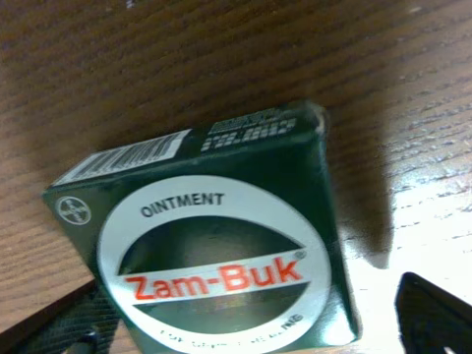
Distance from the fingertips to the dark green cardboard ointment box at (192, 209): 1.7 in.
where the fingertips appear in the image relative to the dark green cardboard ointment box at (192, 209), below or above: Below.
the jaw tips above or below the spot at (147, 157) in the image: Below.
